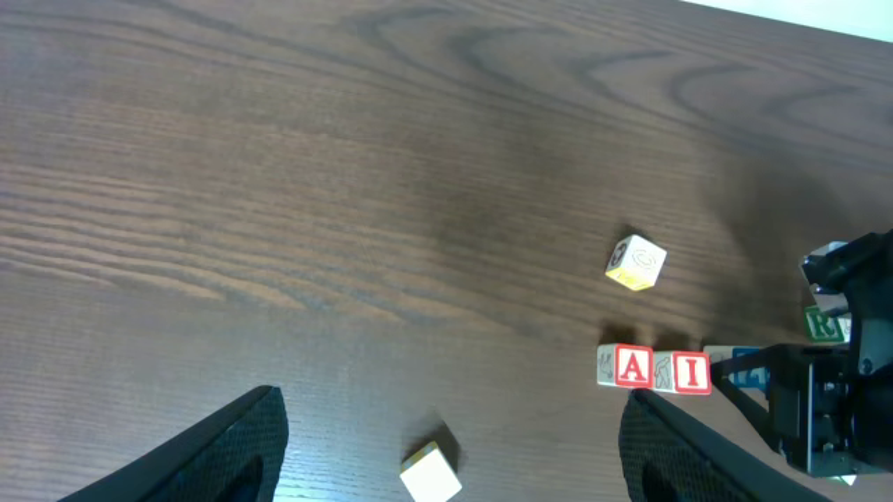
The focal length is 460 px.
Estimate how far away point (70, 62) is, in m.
0.358
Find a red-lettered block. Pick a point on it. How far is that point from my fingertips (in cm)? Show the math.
Where the fingertips would meet: at (445, 411), depth: about 9.5 cm
Red-lettered block: at (624, 367), depth: about 32.5 cm
Ahead = object depth - fingertip depth = 32.5 - 9.5 = 23.0 cm
Right of the fingertips: about 12.6 cm
Down from the fingertips: about 5.0 cm
Distance = sqrt(ahead^2 + right^2 + down^2) = sqrt(23.0^2 + 12.6^2 + 5.0^2) = 26.7 cm
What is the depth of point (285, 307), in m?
0.335
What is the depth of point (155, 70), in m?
0.366
